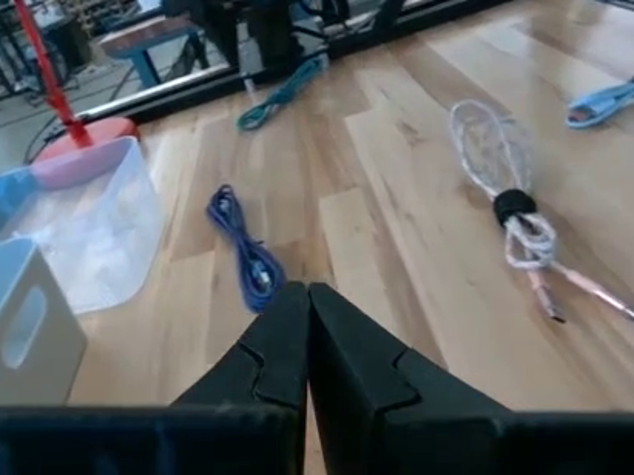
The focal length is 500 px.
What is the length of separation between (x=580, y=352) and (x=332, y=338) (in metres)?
0.21

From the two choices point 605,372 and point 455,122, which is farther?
point 455,122

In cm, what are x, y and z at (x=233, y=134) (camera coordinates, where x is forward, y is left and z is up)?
(58.5, 10.0, 12.2)

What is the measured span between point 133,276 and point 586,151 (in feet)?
1.14

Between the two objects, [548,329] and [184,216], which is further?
[184,216]

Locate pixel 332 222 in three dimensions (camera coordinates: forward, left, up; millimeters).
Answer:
(384, -11, 11)

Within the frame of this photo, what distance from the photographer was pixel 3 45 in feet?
16.27

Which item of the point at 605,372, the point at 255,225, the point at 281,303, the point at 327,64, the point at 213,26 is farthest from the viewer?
the point at 327,64

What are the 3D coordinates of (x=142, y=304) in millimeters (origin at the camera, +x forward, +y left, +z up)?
(362, 130, -50)

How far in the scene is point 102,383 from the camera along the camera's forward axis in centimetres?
30.7

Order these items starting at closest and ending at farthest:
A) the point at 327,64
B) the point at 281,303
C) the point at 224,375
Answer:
the point at 224,375
the point at 281,303
the point at 327,64

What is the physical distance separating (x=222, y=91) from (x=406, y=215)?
45.1 centimetres

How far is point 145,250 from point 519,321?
286 mm

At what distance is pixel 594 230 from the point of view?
30.6cm

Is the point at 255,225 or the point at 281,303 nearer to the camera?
the point at 281,303

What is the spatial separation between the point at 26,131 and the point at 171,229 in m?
4.59

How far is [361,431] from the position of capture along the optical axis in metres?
0.07

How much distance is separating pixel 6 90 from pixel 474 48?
5.93 m

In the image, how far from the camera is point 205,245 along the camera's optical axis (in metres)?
0.41

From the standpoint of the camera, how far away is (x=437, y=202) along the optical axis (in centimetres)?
36.9

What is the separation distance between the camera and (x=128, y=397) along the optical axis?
29.3cm

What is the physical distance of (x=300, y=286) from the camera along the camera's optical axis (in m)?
0.11

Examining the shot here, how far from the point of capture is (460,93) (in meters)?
0.51
